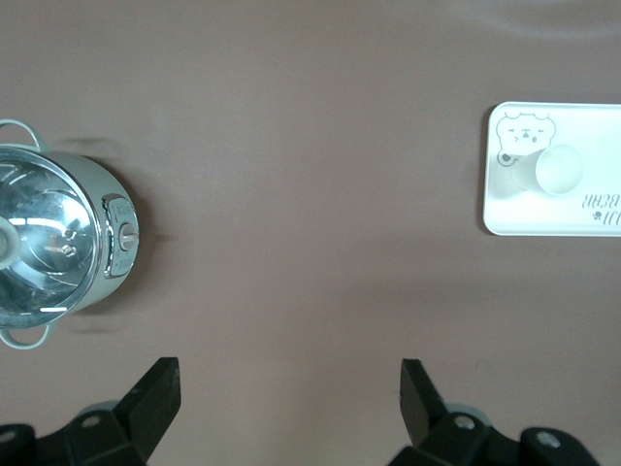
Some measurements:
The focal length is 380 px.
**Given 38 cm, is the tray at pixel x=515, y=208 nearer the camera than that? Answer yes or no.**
No.

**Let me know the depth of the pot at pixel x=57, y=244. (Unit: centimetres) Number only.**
54

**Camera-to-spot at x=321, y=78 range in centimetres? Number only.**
61

